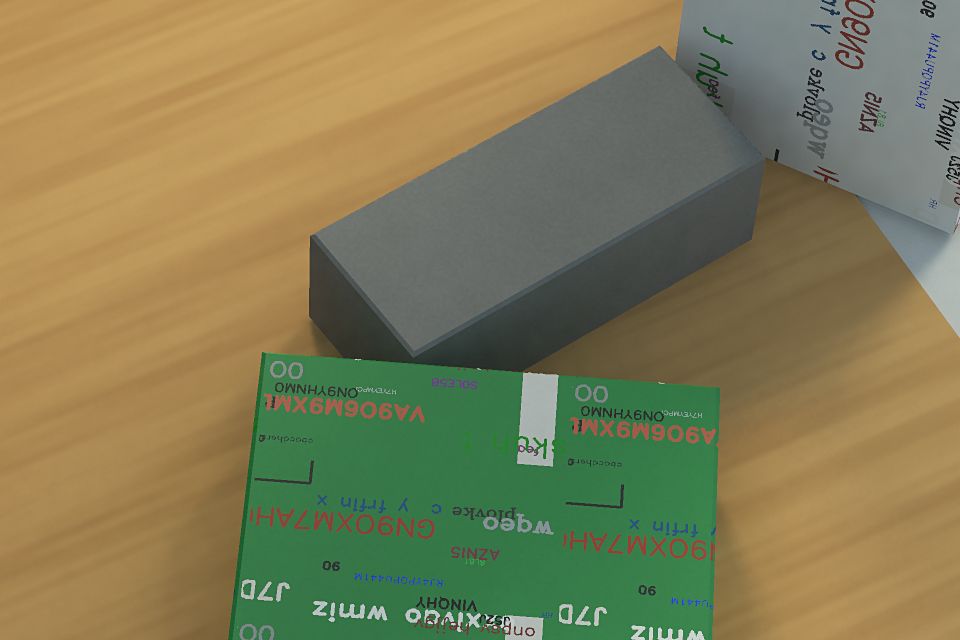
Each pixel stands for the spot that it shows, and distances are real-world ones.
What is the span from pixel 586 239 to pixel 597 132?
2.5 cm

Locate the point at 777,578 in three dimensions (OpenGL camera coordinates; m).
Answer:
(0.054, -0.047, -0.685)

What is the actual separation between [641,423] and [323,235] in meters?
0.070

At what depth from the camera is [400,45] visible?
75.3 cm

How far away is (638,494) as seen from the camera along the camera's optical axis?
662 millimetres

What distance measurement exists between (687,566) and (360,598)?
5.7 centimetres

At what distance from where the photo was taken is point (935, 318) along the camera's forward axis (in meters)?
0.720

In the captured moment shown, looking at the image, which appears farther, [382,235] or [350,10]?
[350,10]

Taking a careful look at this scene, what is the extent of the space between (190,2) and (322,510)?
0.143 metres

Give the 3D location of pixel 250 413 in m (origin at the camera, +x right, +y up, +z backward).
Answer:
(-0.043, -0.017, -0.701)

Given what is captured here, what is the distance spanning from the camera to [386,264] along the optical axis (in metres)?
0.688

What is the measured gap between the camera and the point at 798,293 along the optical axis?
28.43 inches

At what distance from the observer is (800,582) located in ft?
2.247

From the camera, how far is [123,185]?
730 mm

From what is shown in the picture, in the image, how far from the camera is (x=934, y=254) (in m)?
0.730

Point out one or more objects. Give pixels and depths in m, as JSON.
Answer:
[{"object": "block", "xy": [541, 227], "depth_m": 0.695}]

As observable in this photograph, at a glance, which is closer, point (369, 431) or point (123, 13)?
point (369, 431)
